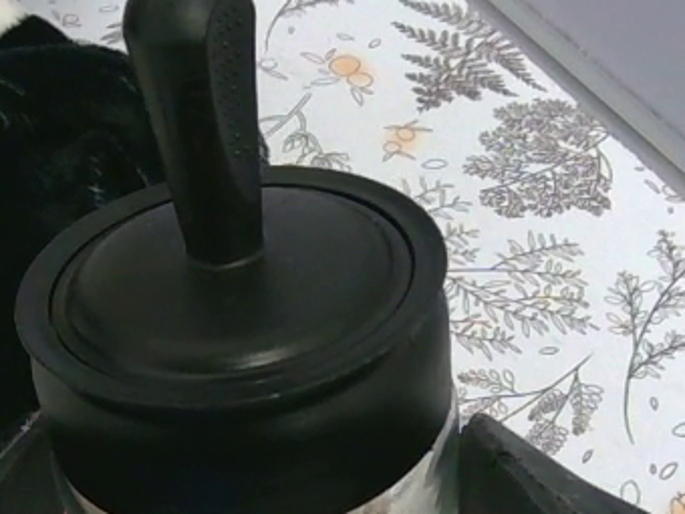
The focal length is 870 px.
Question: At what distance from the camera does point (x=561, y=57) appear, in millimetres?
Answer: around 396 mm

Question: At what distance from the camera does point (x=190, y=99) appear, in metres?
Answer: around 0.09 m

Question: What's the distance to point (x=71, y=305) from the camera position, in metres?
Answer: around 0.12 m

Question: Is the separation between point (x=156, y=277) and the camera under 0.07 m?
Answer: no

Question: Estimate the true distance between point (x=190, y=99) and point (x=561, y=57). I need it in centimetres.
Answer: around 33 cm

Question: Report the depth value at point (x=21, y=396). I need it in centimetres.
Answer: around 21 cm

